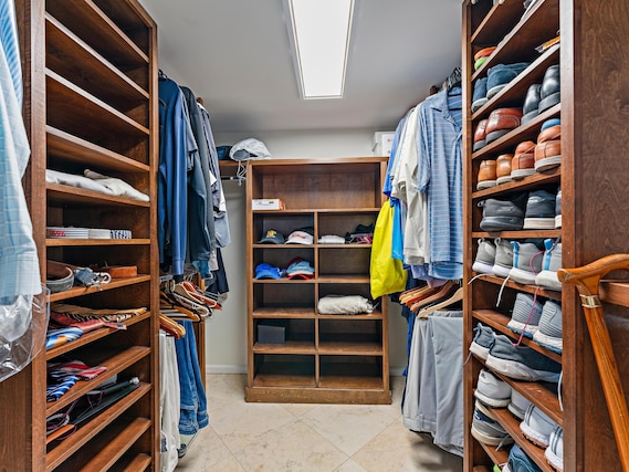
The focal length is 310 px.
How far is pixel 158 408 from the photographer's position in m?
1.34

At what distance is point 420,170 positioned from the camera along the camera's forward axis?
1535mm

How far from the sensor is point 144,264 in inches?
52.2

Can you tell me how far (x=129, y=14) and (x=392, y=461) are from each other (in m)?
2.46

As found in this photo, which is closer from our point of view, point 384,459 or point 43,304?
point 43,304

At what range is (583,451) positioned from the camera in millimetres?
710

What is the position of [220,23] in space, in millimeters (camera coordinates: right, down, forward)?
(-412, -930, 1364)

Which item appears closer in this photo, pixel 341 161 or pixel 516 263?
pixel 516 263

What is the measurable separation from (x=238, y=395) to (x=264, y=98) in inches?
86.6

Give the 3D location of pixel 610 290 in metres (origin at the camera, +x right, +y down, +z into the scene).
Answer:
(0.63, 0.12, 0.67)

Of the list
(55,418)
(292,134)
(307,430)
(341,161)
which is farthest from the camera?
(292,134)

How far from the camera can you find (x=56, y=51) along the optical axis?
102 cm

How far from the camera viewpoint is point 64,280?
2.97 feet

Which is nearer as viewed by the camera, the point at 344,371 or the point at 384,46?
the point at 384,46

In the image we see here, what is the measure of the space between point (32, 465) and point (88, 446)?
1.51ft

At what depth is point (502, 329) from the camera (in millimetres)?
1060

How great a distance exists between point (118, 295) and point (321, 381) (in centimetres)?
160

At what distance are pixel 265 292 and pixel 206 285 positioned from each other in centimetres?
51

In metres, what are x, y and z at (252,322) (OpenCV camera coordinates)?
(-0.46, 0.65, 2.33)

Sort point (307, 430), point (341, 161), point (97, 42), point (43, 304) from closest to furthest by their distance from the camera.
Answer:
point (43, 304) → point (97, 42) → point (307, 430) → point (341, 161)

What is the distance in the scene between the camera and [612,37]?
0.72 meters

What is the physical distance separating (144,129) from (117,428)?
1.22m

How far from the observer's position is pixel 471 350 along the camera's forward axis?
4.05 feet
